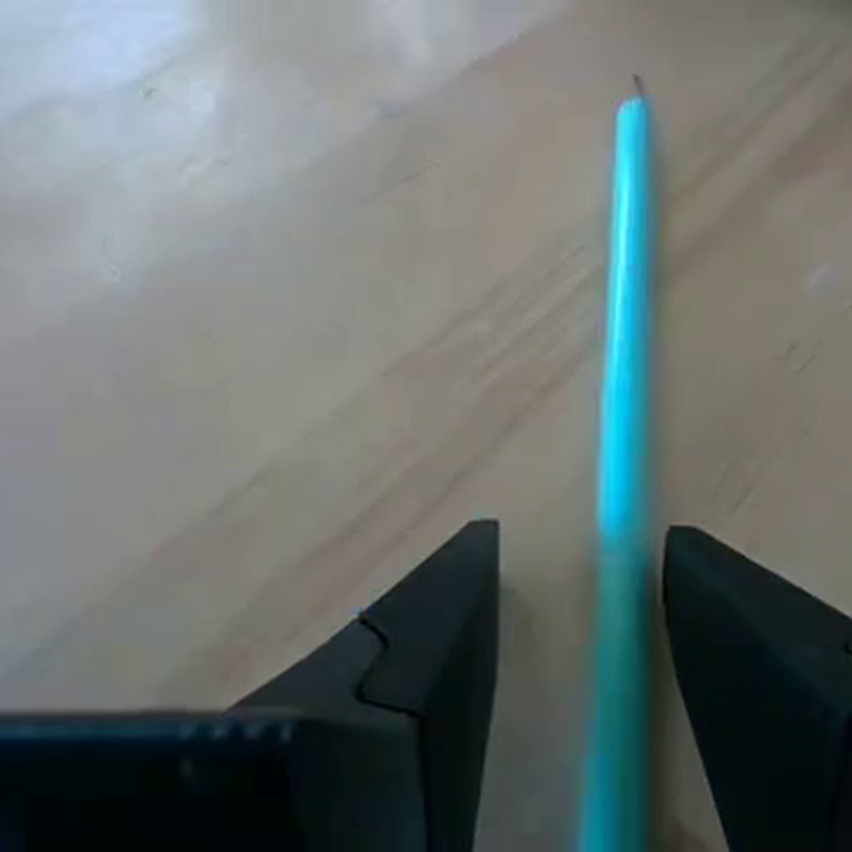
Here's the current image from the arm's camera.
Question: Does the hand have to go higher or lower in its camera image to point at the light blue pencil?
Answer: down

